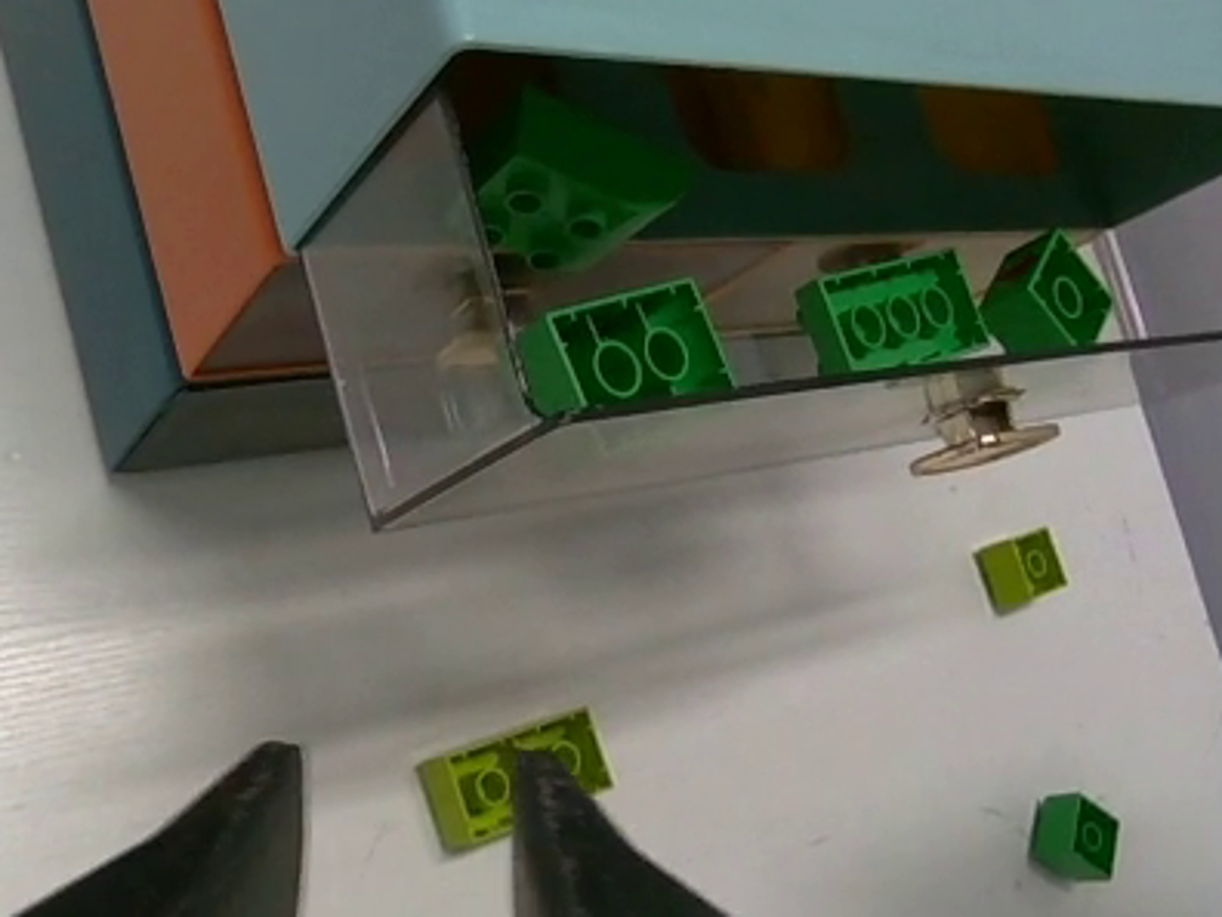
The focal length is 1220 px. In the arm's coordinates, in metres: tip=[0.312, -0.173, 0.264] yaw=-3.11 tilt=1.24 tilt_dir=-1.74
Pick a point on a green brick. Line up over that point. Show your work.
Green brick: at (467, 782)
Going straight down, the gripper lands at: (7, 911)
Gap right in the picture ≈ 0.145 m
Gap up in the picture ≈ 0.049 m
Picture right, in the arm's axes = (cos(yaw), sin(yaw)) = (cos(-3.11), sin(-3.11)) = (-1.000, -0.032)
Picture up, in the arm's axes = (-sin(yaw), cos(yaw)) = (0.032, -1.000)
Move = gap right × picture right + gap up × picture up = 0.145 × (-1.000, -0.032) + 0.049 × (0.032, -1.000) = (-0.143, -0.054) m
Target = tip + move = (0.312, -0.173) + (-0.143, -0.054) = (0.169, -0.227) m
Distance to move = √((-0.143)² + (-0.054)²) = 0.153 m
Already lined up (within 0.02 m)? 0.153 ≥ 0.02, so no
